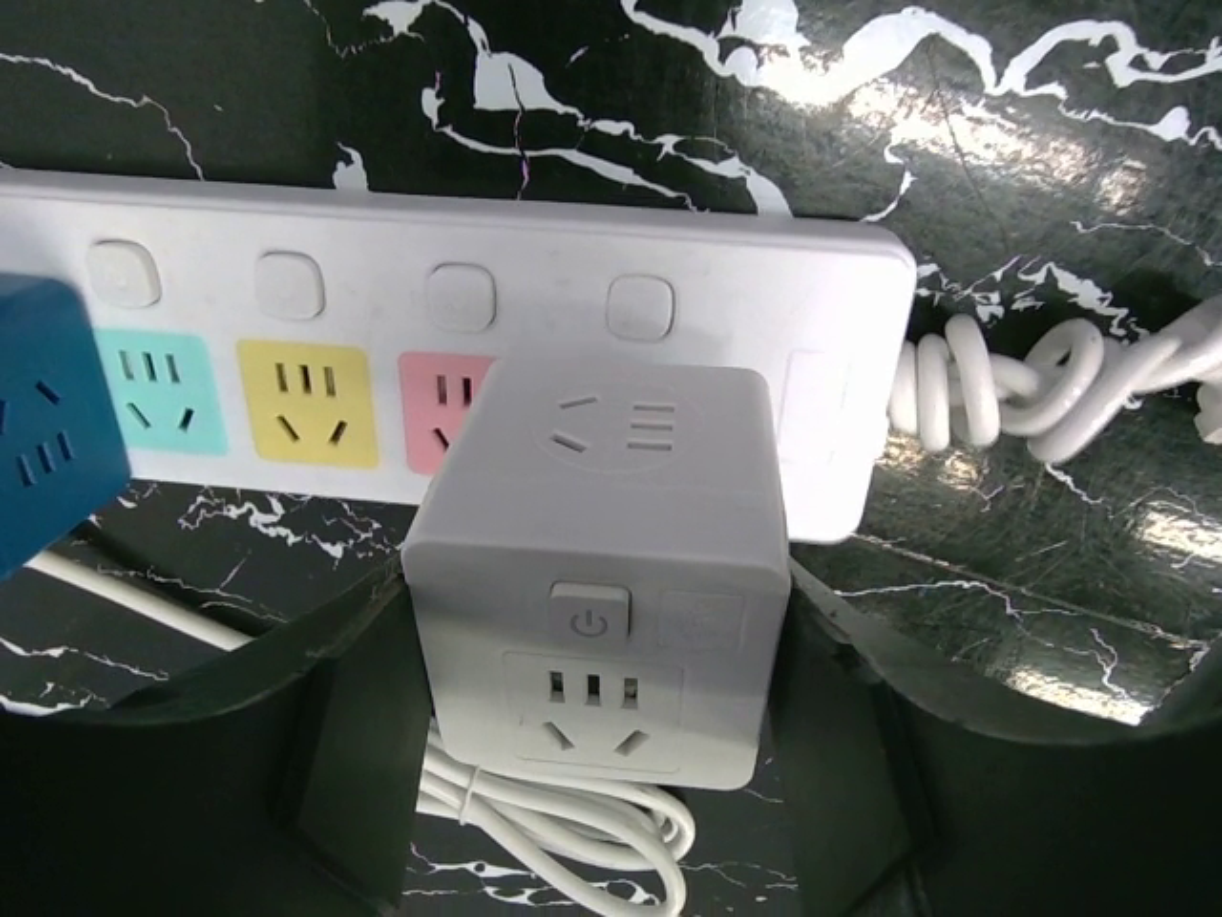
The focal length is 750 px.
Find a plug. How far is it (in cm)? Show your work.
Position in the image: (62, 440)
Edge pixels: (64, 287), (64, 533)
Apparent span = 533 − 287 = 246 px
Real span ≈ 6.1 cm
Distance = focal length × real span ÷ apparent span = 750 × 6.1 ÷ 246 = 18.6 cm
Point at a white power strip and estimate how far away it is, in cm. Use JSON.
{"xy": [298, 342], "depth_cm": 18.3}
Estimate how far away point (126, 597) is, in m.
0.257
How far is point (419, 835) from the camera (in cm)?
31.6
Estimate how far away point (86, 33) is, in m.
0.183
